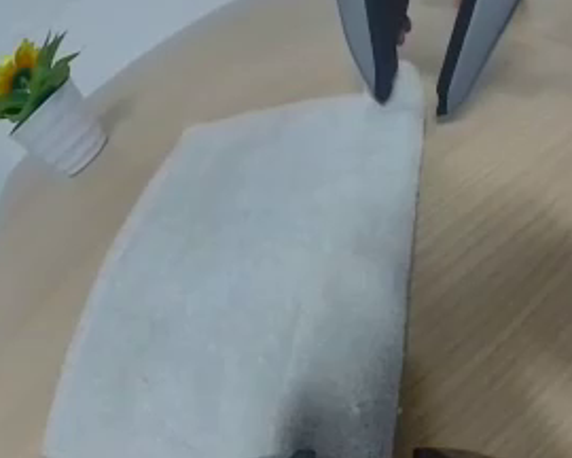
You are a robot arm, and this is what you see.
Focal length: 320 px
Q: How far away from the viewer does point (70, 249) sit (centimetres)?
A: 30.2 centimetres.
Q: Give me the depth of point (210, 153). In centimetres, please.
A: 28.4 centimetres.
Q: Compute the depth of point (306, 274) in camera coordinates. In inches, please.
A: 6.4 inches.
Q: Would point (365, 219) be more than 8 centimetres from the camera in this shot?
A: Yes.
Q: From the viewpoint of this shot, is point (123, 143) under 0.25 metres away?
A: No.
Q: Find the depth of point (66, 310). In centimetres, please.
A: 24.3 centimetres.
